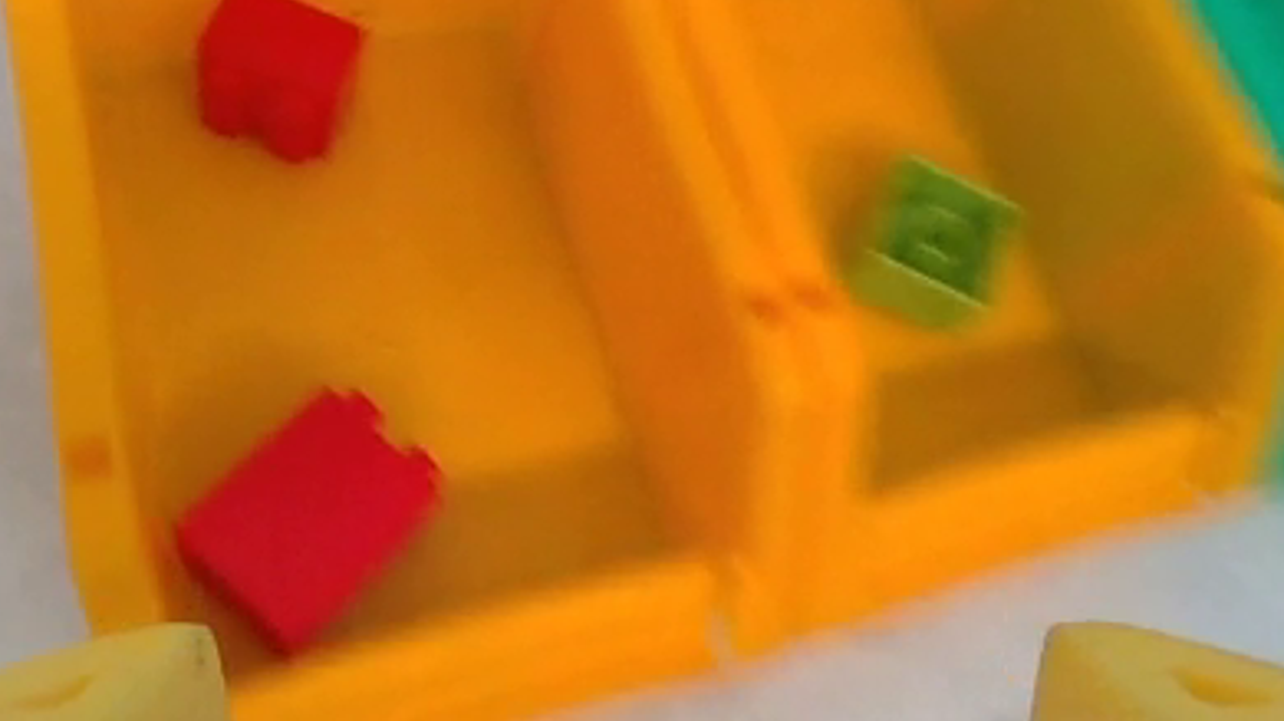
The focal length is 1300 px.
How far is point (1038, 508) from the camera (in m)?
0.268
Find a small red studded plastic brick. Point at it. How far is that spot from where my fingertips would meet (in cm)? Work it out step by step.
Where the fingertips would meet: pixel (630, 694), depth ≈ 9.3 cm
Small red studded plastic brick: pixel (304, 521), depth ≈ 23.6 cm
Forward = object depth - fingertip depth = 23.6 - 9.3 = 14.3 cm
Right of the fingertips ≈ -5.9 cm
Down from the fingertips ≈ 2.3 cm
Distance = √(forward² + right² + down²) = √(14.3² + (-5.9)² + 2.3²) = 15.6 cm
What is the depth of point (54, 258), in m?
0.202
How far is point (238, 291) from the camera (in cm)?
28.3
